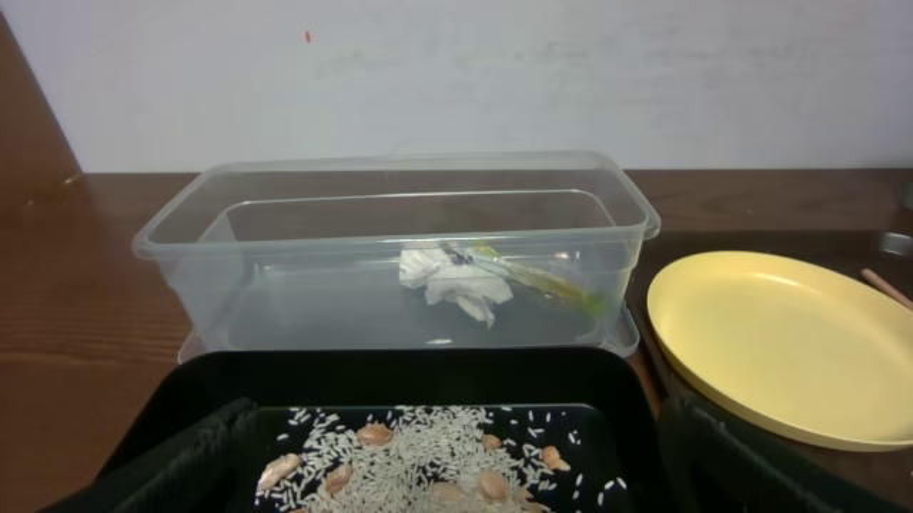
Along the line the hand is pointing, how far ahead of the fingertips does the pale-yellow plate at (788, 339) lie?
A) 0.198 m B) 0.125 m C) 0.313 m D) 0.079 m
A
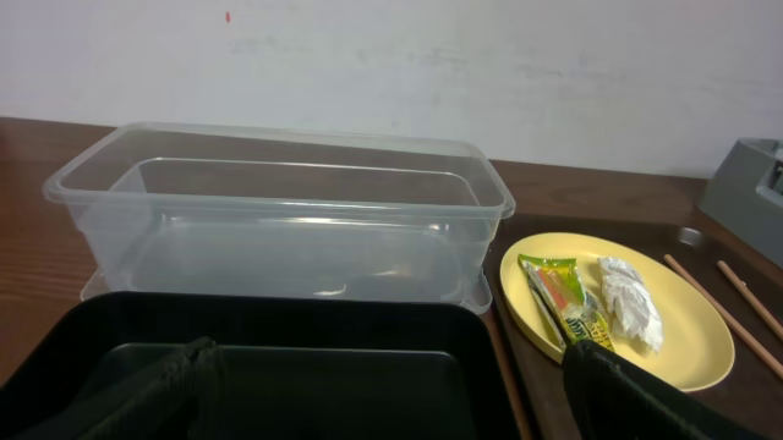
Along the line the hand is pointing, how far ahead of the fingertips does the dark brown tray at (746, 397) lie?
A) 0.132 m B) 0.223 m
A
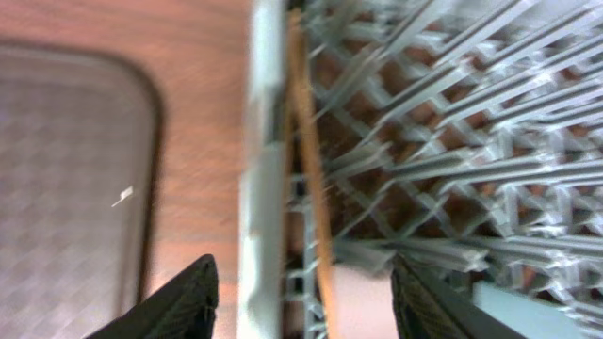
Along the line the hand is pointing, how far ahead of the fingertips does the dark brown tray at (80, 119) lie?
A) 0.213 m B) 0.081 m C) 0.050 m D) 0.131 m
D
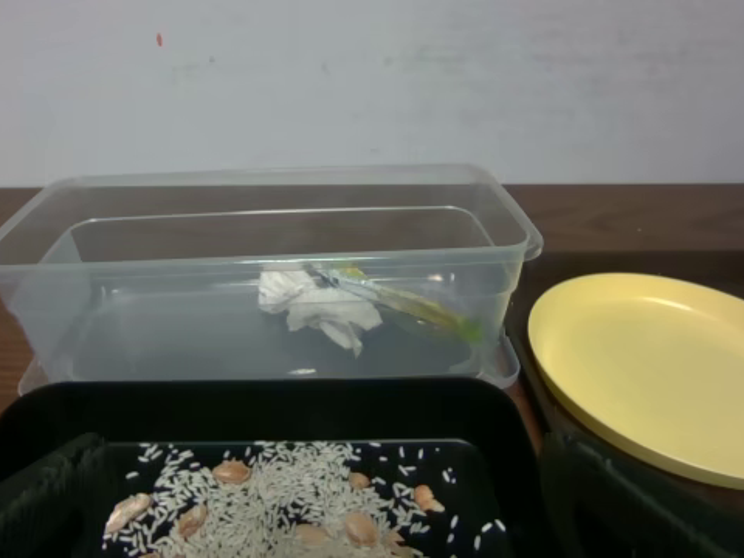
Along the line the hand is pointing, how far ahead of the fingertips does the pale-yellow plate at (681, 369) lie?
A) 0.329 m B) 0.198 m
B
